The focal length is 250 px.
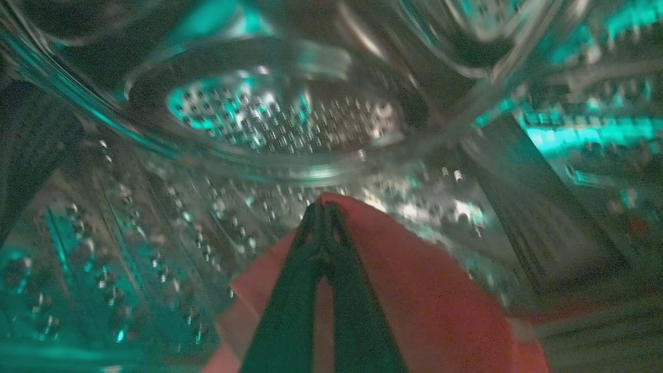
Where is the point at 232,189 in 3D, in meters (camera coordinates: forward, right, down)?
(0.337, -0.127, 0.013)

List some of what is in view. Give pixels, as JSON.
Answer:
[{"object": "red garment", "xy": [414, 295]}]

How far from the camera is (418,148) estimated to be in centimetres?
33.2

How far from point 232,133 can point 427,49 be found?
246 mm

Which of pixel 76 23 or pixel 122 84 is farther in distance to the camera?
pixel 122 84

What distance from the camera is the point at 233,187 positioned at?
0.341 meters

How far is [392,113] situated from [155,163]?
287 mm

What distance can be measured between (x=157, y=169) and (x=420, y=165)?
32.1 cm

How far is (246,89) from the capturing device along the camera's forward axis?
281 millimetres

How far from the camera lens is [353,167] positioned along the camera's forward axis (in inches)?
14.31

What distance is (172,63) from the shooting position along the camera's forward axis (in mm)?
253

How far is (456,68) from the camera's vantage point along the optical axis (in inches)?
10.36

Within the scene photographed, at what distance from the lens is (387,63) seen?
0.850 ft

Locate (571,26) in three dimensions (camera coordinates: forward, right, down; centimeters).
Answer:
(22.2, 22.5, -14.3)

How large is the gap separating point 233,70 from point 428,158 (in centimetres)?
24.9

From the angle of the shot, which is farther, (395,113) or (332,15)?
(395,113)

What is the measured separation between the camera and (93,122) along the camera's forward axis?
25.2 centimetres
